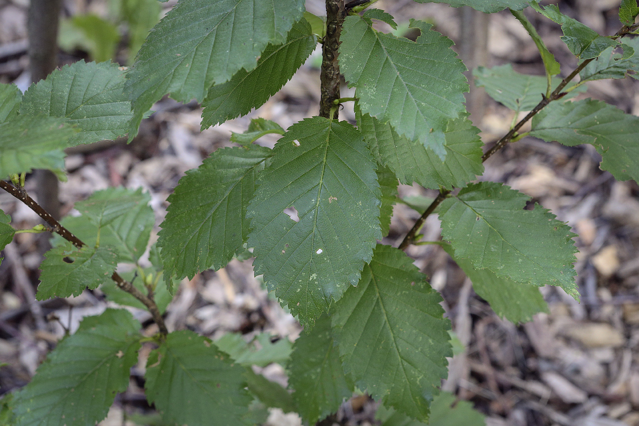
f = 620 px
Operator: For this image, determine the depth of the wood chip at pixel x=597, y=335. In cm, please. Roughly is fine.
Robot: 45 cm
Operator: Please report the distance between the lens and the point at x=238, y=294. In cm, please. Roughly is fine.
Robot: 47 cm
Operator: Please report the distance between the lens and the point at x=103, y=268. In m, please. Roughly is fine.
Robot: 0.25 m
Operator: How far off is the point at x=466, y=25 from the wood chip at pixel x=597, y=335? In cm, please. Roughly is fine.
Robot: 24 cm
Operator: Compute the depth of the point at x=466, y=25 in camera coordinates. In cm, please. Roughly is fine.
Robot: 40 cm
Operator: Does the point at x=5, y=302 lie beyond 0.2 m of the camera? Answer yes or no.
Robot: yes
